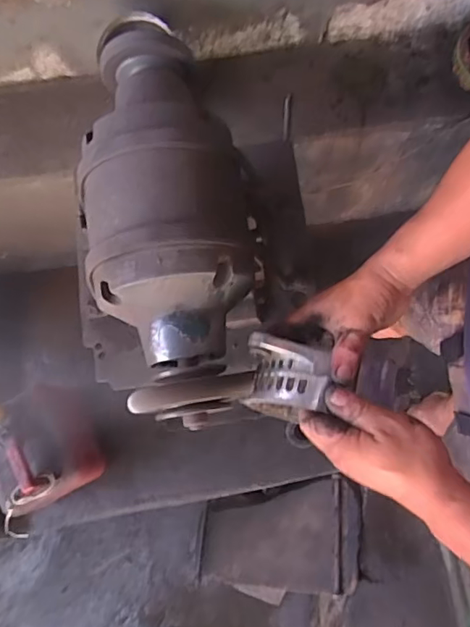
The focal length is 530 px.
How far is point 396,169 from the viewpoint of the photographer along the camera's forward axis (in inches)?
49.93

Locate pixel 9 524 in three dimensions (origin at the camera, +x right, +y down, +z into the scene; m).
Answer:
(-0.515, 0.482, 1.276)

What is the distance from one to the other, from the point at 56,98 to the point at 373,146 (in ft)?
2.120

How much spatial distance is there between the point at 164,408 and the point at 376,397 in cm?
20.2

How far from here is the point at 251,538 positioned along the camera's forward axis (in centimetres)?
181.3

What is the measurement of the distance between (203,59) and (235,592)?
1.974 metres

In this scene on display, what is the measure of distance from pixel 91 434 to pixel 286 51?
0.963 metres

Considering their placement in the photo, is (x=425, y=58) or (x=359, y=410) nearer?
(x=359, y=410)

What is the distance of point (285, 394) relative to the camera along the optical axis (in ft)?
1.633

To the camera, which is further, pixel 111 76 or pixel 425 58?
pixel 425 58

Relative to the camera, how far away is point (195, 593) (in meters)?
2.240

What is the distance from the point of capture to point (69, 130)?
1.031 metres

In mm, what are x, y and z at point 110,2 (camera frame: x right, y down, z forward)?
(-202, -511, 870)

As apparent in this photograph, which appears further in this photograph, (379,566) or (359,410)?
(379,566)

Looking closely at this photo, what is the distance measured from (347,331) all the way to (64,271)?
1221mm

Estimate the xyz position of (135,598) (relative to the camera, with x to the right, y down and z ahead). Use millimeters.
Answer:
(-381, 1101, 2130)

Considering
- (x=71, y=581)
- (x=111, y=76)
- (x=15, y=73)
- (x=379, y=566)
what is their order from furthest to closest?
(x=71, y=581) → (x=379, y=566) → (x=15, y=73) → (x=111, y=76)

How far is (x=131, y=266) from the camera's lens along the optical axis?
1.557 feet

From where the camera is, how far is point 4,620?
89.26 inches

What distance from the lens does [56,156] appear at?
1030 mm

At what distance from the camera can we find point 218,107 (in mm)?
1029

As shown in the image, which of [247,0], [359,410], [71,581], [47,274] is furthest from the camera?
[71,581]

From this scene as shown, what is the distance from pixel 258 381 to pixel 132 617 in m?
2.010
